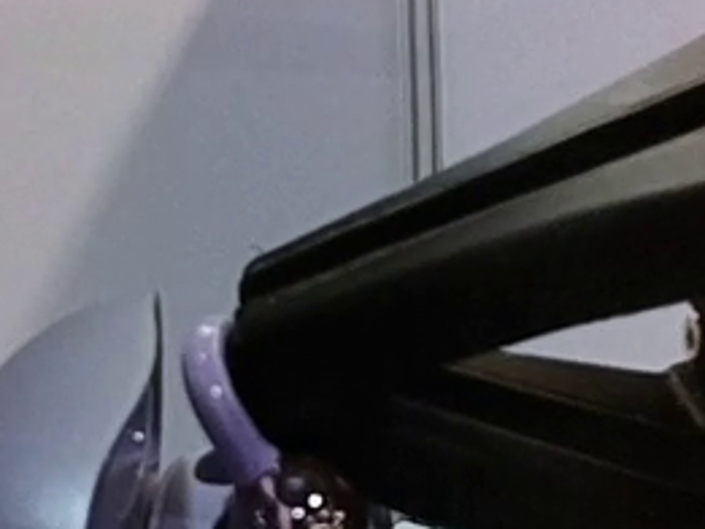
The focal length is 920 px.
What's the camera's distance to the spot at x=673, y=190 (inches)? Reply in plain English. From where the picture was taken, the spot at x=673, y=190 is about 2.9 inches away.
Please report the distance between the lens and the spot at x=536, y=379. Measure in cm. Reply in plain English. The spot at x=536, y=379 lies at roughly 10.2 centimetres from the camera.
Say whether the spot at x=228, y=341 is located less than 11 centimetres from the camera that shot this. Yes.
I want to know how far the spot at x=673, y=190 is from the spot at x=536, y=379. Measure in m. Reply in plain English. The Euclidean distance from the spot at x=673, y=190 to the spot at x=536, y=379 measures 0.035 metres.
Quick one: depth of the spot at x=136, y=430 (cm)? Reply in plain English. From the lens, the spot at x=136, y=430 is about 8.4 centimetres away.
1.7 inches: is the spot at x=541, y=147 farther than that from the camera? Yes.
